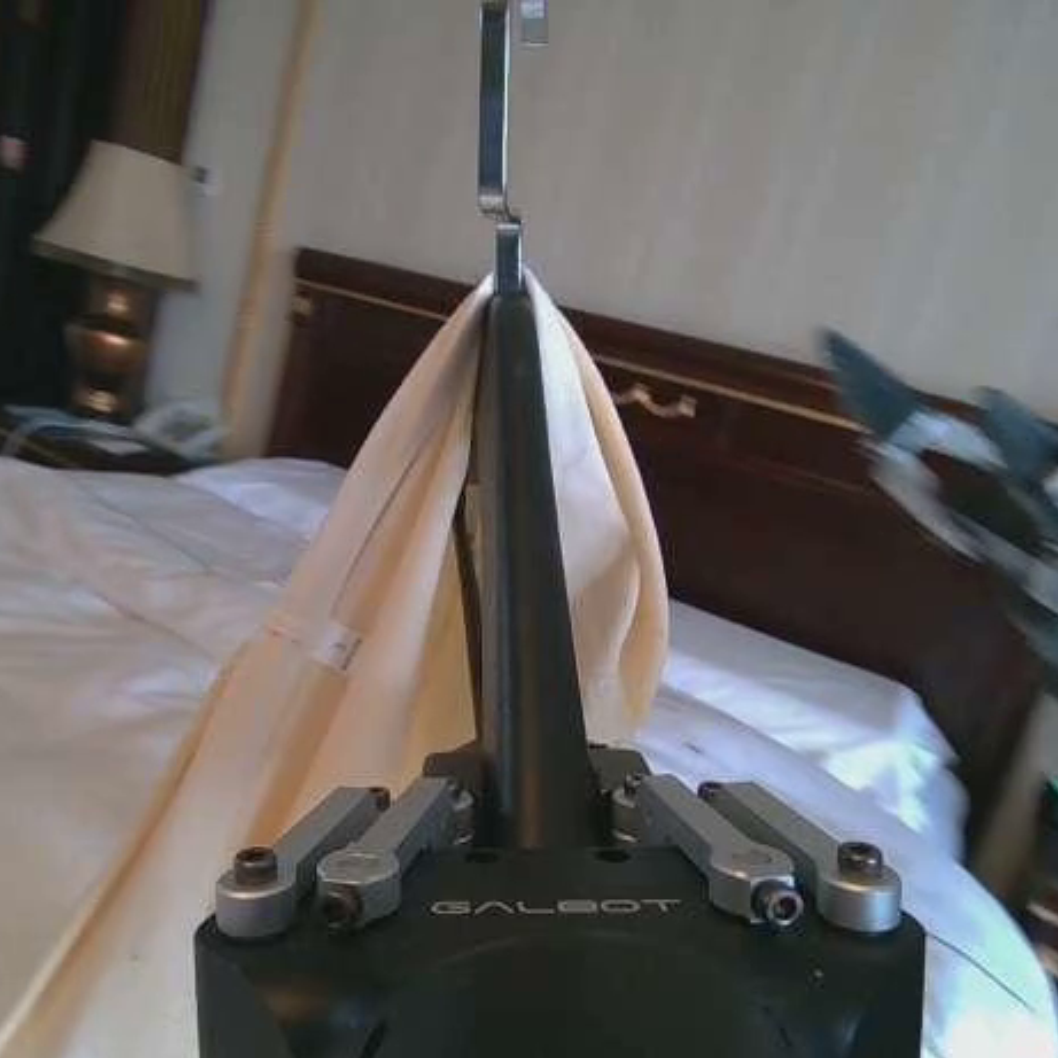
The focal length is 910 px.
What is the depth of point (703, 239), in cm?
190.0
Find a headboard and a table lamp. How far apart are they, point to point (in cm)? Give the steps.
Headboard: pixel (779, 533), depth: about 183.3 cm
Table lamp: pixel (120, 223), depth: about 234.8 cm
Offset across the image: about 175.5 cm
Depth offset = 234.8 - 183.3 = 51.5 cm
Total distance = sqrt(offset across the image^2 + depth offset^2) = sqrt(175.5^2 + 51.5^2) = 182.9 cm
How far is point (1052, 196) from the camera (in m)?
1.590
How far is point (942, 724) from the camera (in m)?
1.706
